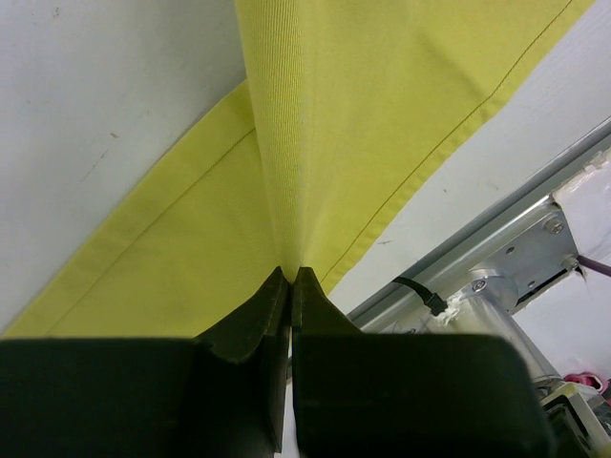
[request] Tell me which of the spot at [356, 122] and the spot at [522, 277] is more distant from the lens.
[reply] the spot at [522, 277]
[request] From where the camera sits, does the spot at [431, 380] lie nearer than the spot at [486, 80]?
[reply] yes
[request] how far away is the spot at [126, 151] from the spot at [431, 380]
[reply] 14.9 cm
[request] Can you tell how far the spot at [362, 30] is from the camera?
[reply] 13.8 cm
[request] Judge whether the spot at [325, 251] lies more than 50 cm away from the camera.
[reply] no
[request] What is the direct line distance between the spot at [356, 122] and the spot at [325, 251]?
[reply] 7.5 cm
